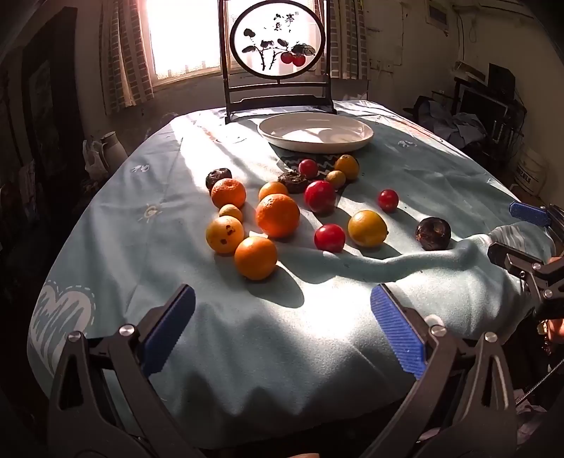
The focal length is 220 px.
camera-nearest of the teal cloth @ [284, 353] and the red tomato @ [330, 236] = teal cloth
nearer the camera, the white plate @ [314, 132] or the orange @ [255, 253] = orange
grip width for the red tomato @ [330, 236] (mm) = 31
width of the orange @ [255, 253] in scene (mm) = 37
